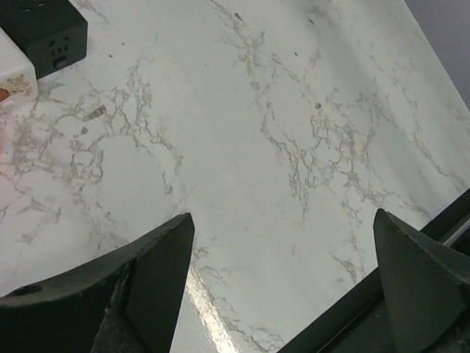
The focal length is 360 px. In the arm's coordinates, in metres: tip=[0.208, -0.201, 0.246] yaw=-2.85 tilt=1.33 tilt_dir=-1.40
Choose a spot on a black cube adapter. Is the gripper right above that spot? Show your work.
Black cube adapter: pixel (36, 21)
Going straight down, the gripper lands at: (168, 287)
Offset right in the image ≈ -0.149 m
Offset up in the image ≈ 0.197 m
Image right, in the arm's axes = (cos(yaw), sin(yaw)) = (cos(-2.85), sin(-2.85)) = (-0.958, -0.287)
Image up, in the arm's axes = (-sin(yaw), cos(yaw)) = (0.287, -0.958)
Move = offset right · image right + offset up · image up = -0.149 · (-0.958, -0.287) + 0.197 · (0.287, -0.958) = (0.199, -0.146) m
New position = tip + move = (0.208, -0.201) + (0.199, -0.146) = (0.407, -0.347) m
Length of the move = √(0.199² + (-0.146)²) = 0.247 m
Lined up (within 0.02 m)? 0.247 ≥ 0.02, so no
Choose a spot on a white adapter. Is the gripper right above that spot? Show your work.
White adapter: pixel (4, 77)
Going straight down, the gripper lands at: (168, 287)
Offset right in the image ≈ -0.157 m
Offset up in the image ≈ 0.141 m
Image right, in the arm's axes = (cos(yaw), sin(yaw)) = (cos(-2.85), sin(-2.85)) = (-0.958, -0.287)
Image up, in the arm's axes = (-sin(yaw), cos(yaw)) = (0.287, -0.958)
Move = offset right · image right + offset up · image up = -0.157 · (-0.958, -0.287) + 0.141 · (0.287, -0.958) = (0.191, -0.090) m
New position = tip + move = (0.208, -0.201) + (0.191, -0.090) = (0.399, -0.291) m
Length of the move = √(0.191² + (-0.090)²) = 0.211 m
Lined up (within 0.02 m)? 0.211 ≥ 0.02, so no
